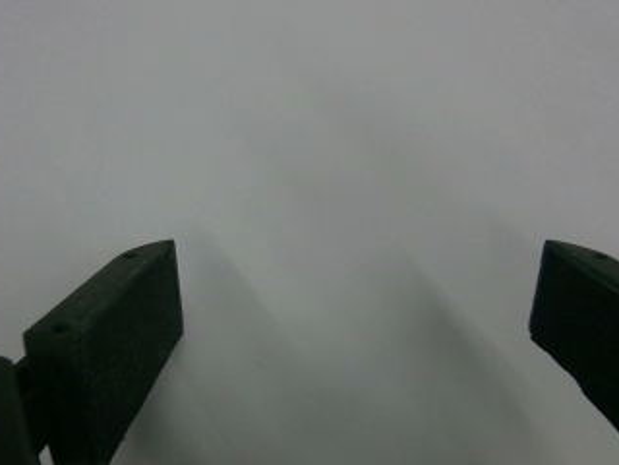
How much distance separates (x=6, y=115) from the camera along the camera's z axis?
11.6cm

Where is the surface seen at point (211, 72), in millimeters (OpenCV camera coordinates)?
(-31, -51, 134)

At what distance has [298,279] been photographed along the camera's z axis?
0.113m

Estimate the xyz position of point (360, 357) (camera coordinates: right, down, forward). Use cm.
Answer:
(1.3, 3.2, 10.9)

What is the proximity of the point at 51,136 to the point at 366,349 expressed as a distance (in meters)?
0.103

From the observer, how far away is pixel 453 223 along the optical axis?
130 millimetres

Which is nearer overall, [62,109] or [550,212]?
[62,109]

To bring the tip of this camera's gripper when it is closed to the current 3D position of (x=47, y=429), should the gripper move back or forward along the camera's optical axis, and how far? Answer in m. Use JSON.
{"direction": "back", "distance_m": 0.051}

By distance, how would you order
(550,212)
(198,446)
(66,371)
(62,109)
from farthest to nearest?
1. (550,212)
2. (62,109)
3. (198,446)
4. (66,371)

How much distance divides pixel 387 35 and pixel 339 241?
0.088 m

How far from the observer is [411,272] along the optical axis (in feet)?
0.397

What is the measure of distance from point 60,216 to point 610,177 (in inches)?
7.12

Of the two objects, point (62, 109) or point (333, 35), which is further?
point (333, 35)

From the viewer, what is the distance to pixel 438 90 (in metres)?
0.152

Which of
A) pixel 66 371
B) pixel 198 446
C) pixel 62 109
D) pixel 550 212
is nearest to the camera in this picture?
pixel 66 371

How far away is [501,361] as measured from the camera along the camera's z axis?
0.116m

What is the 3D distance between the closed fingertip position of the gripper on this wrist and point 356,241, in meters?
0.010

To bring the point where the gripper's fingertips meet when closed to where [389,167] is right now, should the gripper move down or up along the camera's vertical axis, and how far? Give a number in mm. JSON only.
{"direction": "up", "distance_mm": 27}

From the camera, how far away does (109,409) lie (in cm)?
6.6

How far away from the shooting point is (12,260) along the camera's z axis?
0.333ft

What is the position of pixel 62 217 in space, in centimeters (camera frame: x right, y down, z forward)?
(-6.2, -0.4, 10.8)

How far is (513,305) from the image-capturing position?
0.123m

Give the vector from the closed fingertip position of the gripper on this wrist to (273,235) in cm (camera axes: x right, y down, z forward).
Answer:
(-2.2, -0.6, 0.5)

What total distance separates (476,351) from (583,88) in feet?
0.413

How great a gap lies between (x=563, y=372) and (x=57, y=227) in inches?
5.62

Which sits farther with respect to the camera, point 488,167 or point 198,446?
point 488,167
